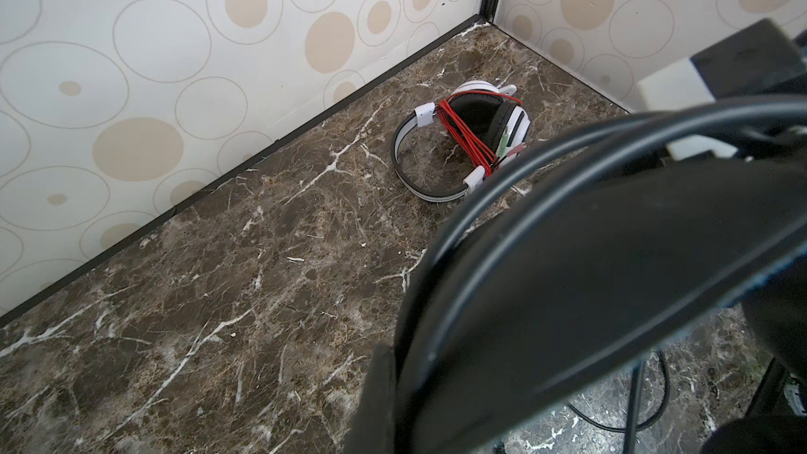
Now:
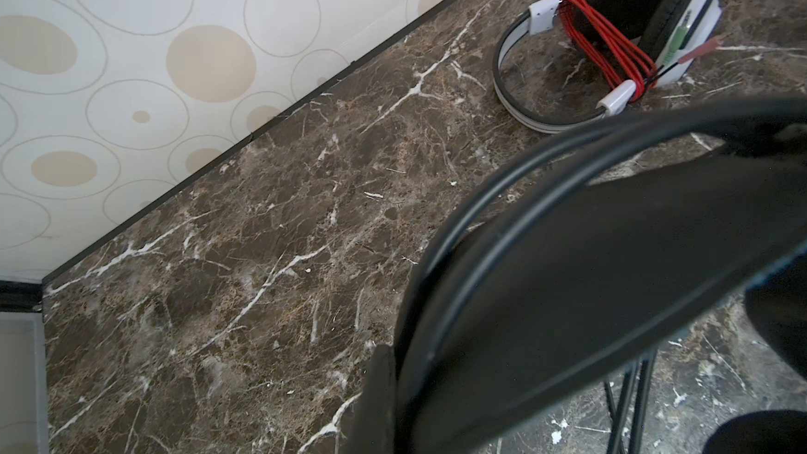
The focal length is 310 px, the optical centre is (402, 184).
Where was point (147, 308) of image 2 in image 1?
[47, 399]
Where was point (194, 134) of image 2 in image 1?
[113, 211]
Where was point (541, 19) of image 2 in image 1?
[424, 118]
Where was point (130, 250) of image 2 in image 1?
[26, 338]
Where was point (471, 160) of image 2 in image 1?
[377, 224]
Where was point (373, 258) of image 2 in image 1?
[295, 316]
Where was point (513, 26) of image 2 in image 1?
[406, 120]
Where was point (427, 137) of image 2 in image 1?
[342, 207]
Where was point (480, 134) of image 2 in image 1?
[384, 203]
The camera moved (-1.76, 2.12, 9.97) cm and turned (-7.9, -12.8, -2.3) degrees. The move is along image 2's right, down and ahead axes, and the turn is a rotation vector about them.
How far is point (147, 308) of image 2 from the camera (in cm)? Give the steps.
In image 1: (47, 399)
Lens distortion: small, but non-square pixels can throw off triangulation
Depth ≈ 40.8 cm
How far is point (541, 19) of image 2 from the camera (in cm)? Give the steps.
In image 1: (424, 118)
Lens distortion: small, but non-square pixels can throw off triangulation
Depth ≈ 39.4 cm
